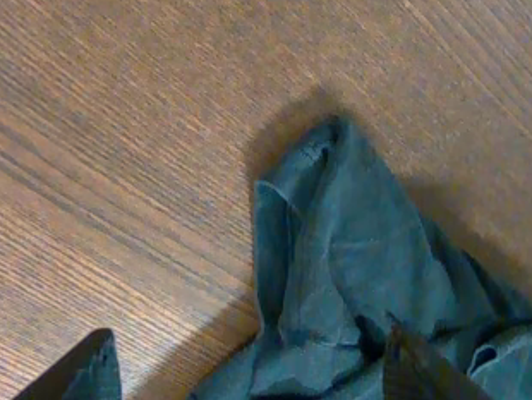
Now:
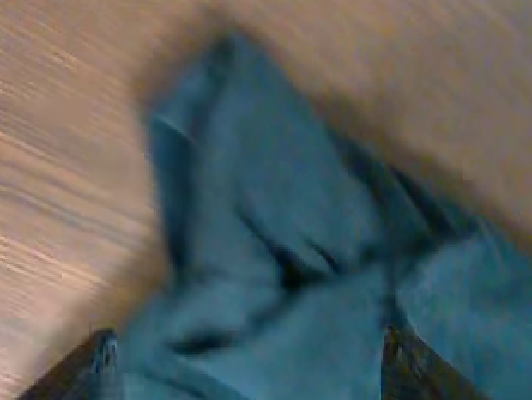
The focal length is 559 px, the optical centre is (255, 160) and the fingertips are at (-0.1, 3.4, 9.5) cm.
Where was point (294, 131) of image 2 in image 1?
[390, 211]
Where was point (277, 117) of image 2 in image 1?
[373, 193]
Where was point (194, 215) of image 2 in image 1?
[294, 278]
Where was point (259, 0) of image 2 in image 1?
[365, 89]
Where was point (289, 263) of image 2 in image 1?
[366, 330]
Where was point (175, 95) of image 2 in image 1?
[284, 165]
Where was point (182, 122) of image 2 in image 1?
[287, 190]
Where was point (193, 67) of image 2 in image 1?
[302, 142]
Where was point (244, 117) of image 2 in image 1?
[345, 190]
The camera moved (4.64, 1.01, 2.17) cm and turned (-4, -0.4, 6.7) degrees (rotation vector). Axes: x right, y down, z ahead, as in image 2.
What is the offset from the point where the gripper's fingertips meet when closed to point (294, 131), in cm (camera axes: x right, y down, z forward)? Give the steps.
In image 1: (390, 211)
Lens distortion: small
Without the rotation = (390, 211) rotated by (4, 0.4, -6.7) degrees = (396, 156)
Shift in x = 396 − 294 = 102 px
Pixels from centre = 396 − 255 = 141 px
Depth = (focal length × move right − pixels from centre × move ahead) ÷ shift = (559 × 4.64 − 141 × 2.17) ÷ 102 = (2593.76 − 305.97) ÷ 102 = 2287.79 ÷ 102 = 22.4 cm
Right of the camera = (x − centre x) × depth ÷ focal length = (294 − 255) × 22.4 ÷ 559 = 1.6 cm
Down from the camera = (y − centre y) × depth ÷ focal length = (131 − 160) × 22.4 ÷ 559 = -1.2 cm
Offset = (right, down, depth) − fingertips = (1.6, -1.2, 22.4) − (-0.1, 3.4, 9.5) = (1.7, -4.6, 12.9) cm
Between the fingers? no
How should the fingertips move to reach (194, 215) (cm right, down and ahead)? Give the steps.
In image 1: (294, 278)
Lens distortion: small
Without the rotation = (294, 278) rotated by (4, 0.4, -6.7) degrees = (309, 232)
Shift in x = 309 − 194 = 115 px
Pixels from centre = 309 − 255 = 54 px
Depth = (focal length × move right − pixels from centre × move ahead) ÷ shift = (559 × 4.64 − 54 × 2.17) ÷ 115 = (2593.76 − 117.18) ÷ 115 = 2476.58 ÷ 115 = 21.5 cm
Right of the camera = (x − centre x) × depth ÷ focal length = (194 − 255) × 21.5 ÷ 559 = -2.3 cm
Down from the camera = (y − centre y) × depth ÷ focal length = (215 − 160) × 21.5 ÷ 559 = 2.1 cm
Offset = (right, down, depth) − fingertips = (-2.3, 2.1, 21.5) − (-0.1, 3.4, 9.5) = (-2.2, -1.3, 12.0) cm
Between the fingers? no
